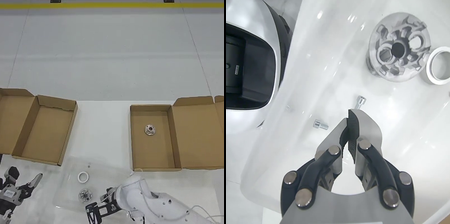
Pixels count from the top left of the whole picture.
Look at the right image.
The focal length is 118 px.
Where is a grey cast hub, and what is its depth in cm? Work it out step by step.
Location: (400, 56)
Endpoints: (388, 80), (410, 14)
Span in the image = √((410 - 388)² + (80 - 14)²) = 70 px
Physical span ≈ 5.5 cm
Depth = focal length · physical span / span in the image = 118 · 5.5 / 70 = 9.3 cm
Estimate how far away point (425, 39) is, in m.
0.093
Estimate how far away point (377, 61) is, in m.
0.101
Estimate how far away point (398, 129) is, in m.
0.188
